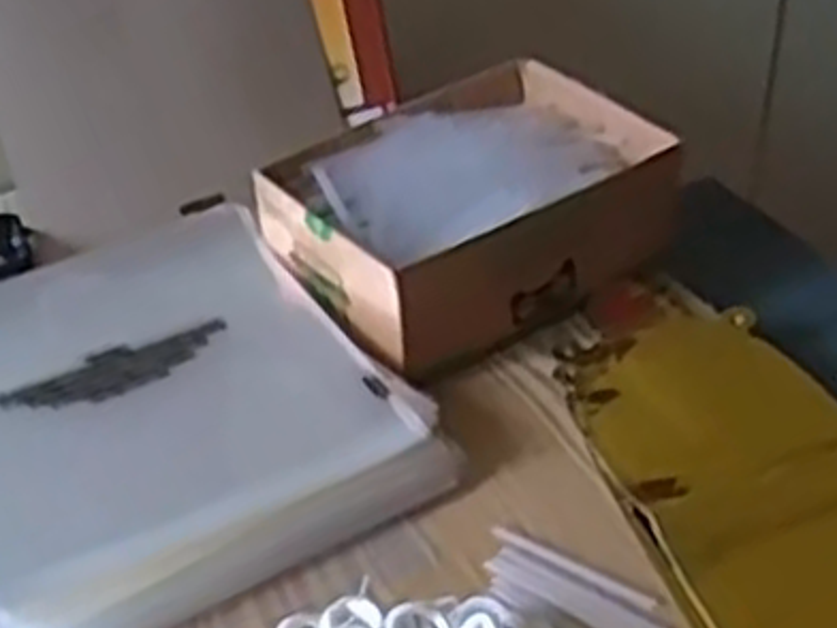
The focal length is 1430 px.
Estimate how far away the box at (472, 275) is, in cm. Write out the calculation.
Edge pixels: (314, 291), (671, 131)
Physical span ≈ 19.9 cm
Span in pixels = √((671 - 314)² + (291 - 131)²) = 391 px
Distance from the camera = focal length × physical span / span in pixels = 1430 × 19.9 / 391 = 72.8 cm
